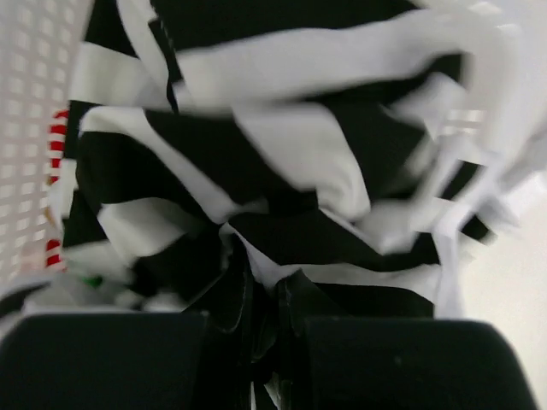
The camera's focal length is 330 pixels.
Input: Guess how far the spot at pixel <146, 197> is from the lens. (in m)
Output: approximately 0.126 meters
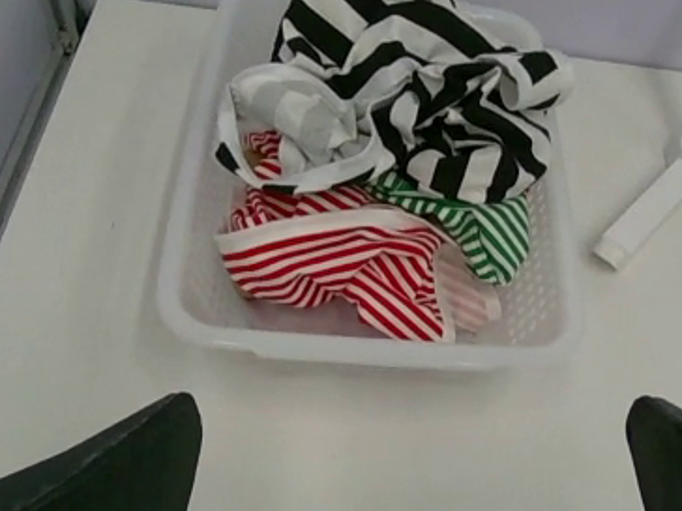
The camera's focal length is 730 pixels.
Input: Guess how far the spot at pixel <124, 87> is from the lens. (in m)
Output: approximately 0.694 meters
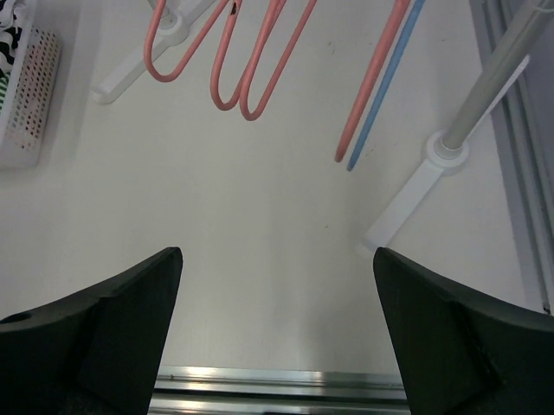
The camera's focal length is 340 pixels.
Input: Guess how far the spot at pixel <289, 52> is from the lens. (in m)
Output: approximately 0.555 meters
